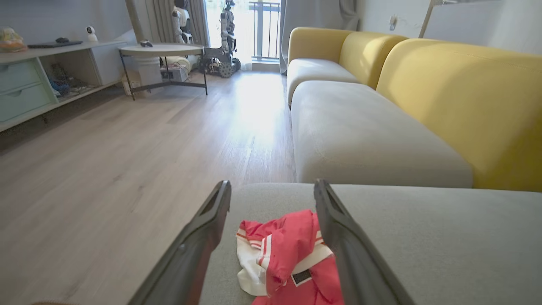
Identify the one closer to the camera: the spot at pixel (214, 263) or the spot at pixel (231, 162). Tell me briefly. The nearer one is the spot at pixel (214, 263).
What's the distance to the spot at pixel (468, 164) from the camera position? Tell me briefly. I'd say 0.67 m.
what is distance of the spot at pixel (53, 75) to the camera
Tell me briefly. 1.73 m, roughly.
The spot at pixel (87, 104): less than 1 m from camera? no
what depth is the spot at pixel (396, 33) at
Tell me briefly. It's 1.84 m away.
how far away is the spot at pixel (142, 56) from the camera in this shot
Tell me briefly. Approximately 1.89 m.
